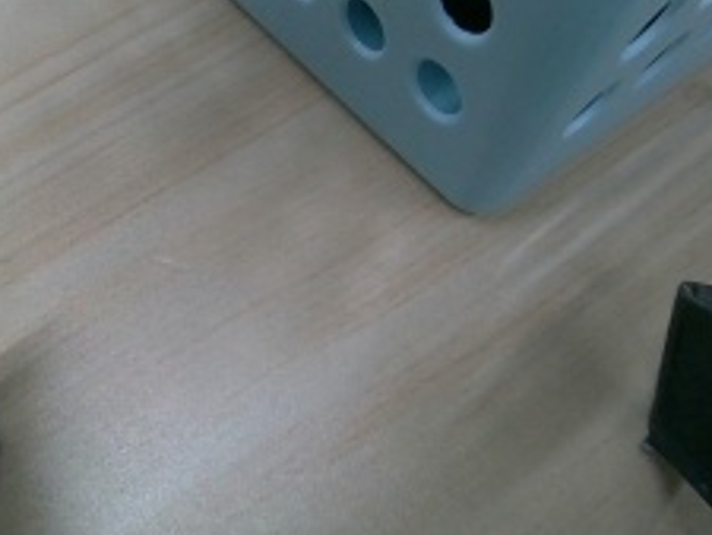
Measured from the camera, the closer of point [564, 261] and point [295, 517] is point [295, 517].
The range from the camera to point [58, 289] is 0.11m.
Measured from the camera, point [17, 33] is 0.13m away.
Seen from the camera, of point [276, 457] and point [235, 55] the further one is point [235, 55].
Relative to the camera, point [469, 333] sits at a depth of 0.12m.
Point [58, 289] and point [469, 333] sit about 0.07m from each other.
